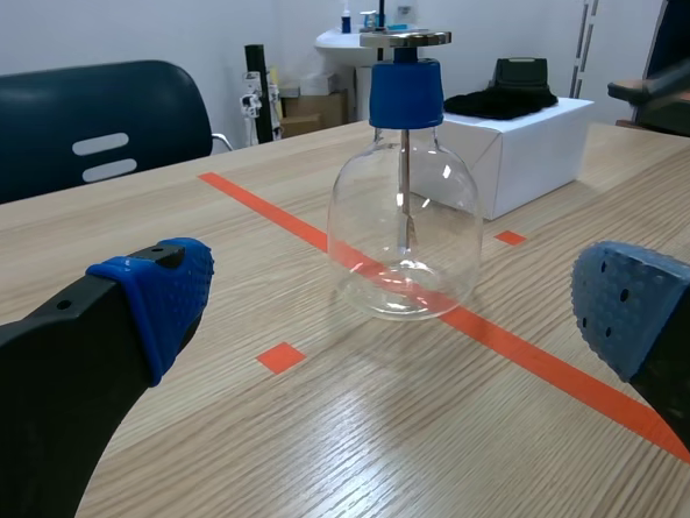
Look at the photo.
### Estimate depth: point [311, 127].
2.397 meters

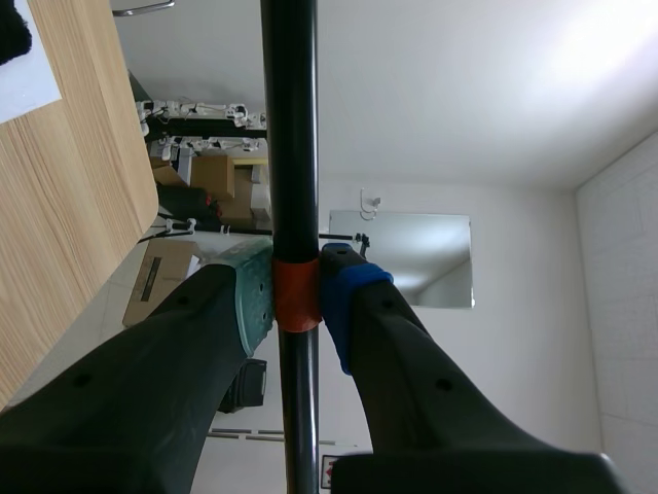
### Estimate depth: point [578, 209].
2.633 meters

